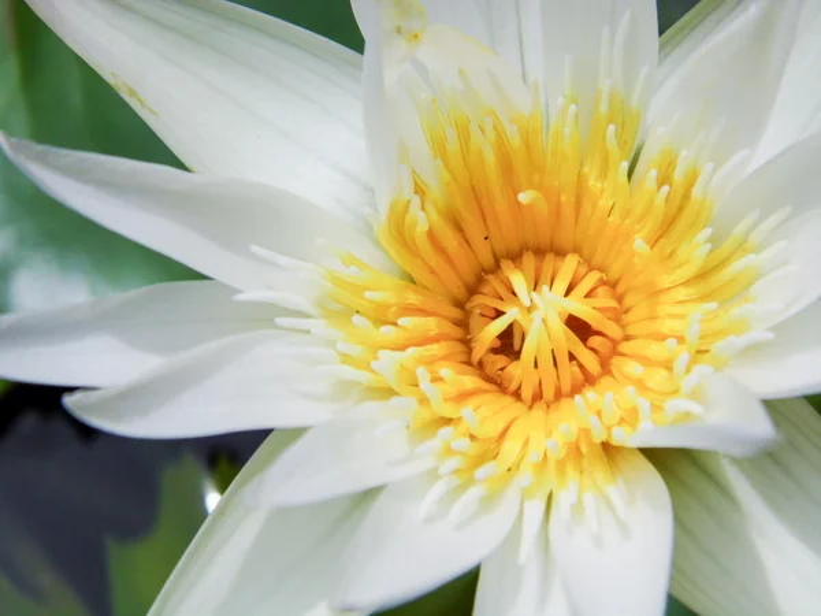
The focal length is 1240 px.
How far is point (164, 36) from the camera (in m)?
0.121
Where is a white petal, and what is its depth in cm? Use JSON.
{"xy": [218, 392], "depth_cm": 11.0}
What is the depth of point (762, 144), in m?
0.117
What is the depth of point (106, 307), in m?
0.114
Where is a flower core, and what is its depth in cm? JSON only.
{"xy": [545, 294], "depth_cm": 12.5}
